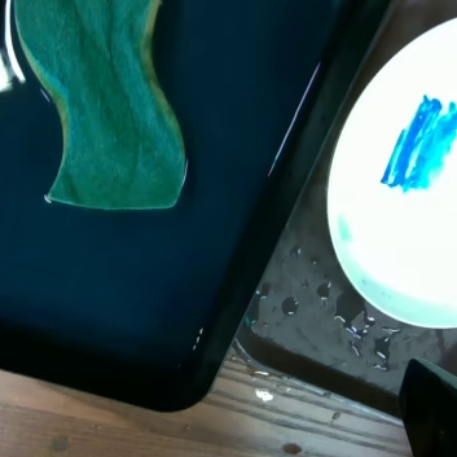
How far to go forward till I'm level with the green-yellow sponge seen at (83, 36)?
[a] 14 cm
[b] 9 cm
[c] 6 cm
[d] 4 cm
a

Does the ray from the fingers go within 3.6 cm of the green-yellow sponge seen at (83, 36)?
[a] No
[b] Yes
a

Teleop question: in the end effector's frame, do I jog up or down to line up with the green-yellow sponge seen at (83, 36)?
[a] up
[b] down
a

